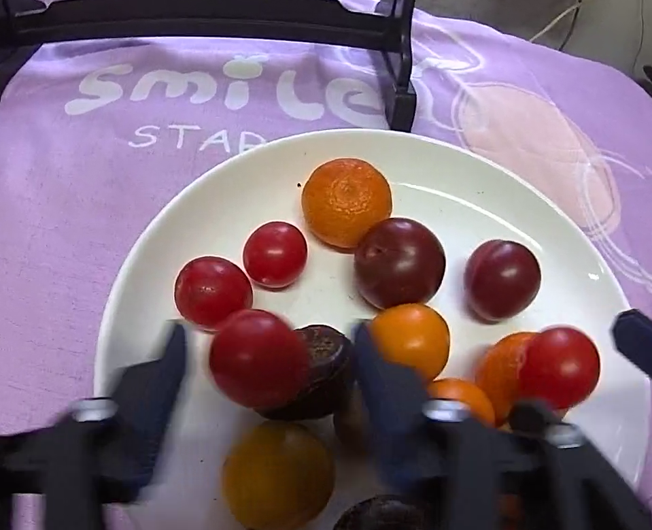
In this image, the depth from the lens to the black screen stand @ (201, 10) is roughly 27.5 cm.
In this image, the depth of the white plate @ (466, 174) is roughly 23.3 cm.
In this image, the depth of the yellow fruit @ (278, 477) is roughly 11.6 cm.
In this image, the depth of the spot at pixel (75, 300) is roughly 17.2 cm.
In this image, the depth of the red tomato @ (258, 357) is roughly 11.6 cm.
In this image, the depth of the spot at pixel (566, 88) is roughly 36.7 cm.
